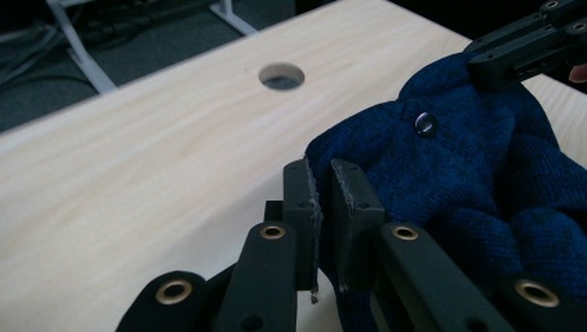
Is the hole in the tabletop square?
No, it's round.
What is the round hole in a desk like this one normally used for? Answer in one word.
Cables
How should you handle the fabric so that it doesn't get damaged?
Grip it firmly but don't yank it.
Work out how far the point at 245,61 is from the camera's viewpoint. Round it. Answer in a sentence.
The distance from the camera to the point at 245,61 is 34 centimeters.
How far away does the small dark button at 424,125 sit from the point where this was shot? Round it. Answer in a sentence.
The distance from the camera to the small dark button at 424,125 is 14 centimeters.
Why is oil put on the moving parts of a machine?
To reduce friction and wear.
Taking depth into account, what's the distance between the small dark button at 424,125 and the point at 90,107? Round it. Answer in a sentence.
The small dark button at 424,125 and the point at 90,107 are 29 centimeters apart.
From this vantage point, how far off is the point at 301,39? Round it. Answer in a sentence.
From the lens, the point at 301,39 is about 37 centimeters away.
